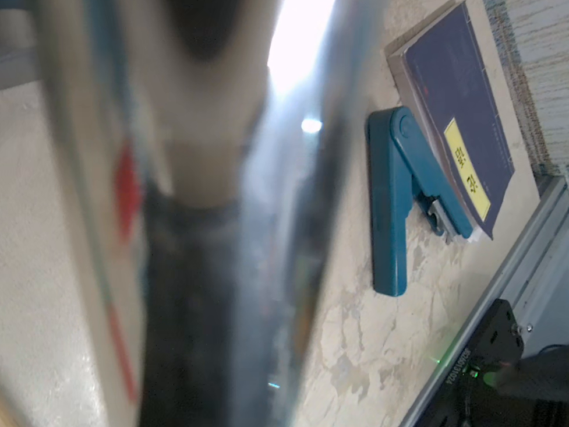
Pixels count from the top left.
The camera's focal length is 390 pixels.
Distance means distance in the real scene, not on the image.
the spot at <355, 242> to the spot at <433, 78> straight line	16.2 centimetres.
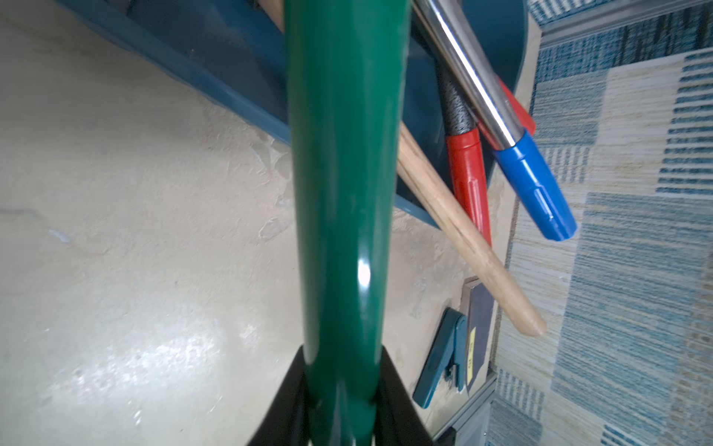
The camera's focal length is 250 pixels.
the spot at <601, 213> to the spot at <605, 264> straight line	9.2 centimetres.
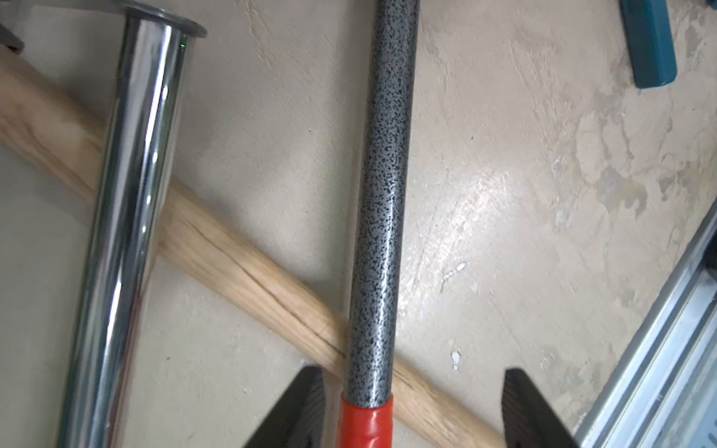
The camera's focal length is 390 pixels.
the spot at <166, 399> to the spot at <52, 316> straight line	5.9 centimetres.
